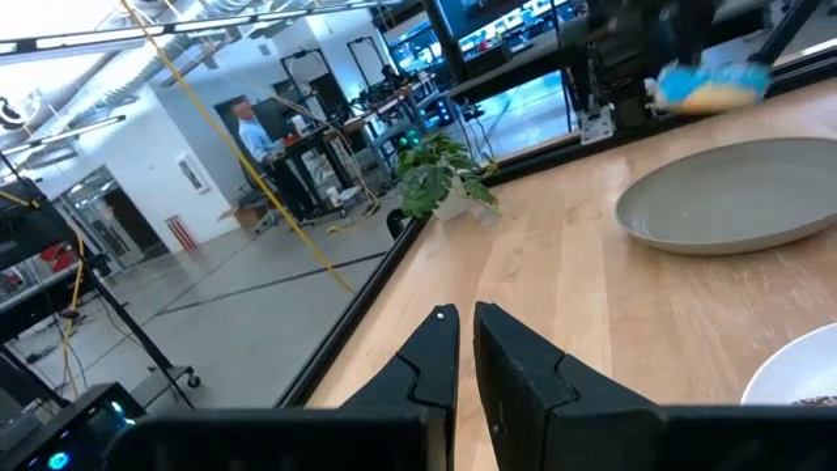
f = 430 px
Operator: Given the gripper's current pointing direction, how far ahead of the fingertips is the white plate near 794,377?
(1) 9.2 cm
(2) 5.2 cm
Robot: 1
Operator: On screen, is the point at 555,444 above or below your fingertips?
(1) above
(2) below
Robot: 2
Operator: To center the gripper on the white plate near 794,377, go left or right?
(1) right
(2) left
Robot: 1
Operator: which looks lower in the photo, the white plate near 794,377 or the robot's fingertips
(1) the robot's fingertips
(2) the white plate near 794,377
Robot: 2
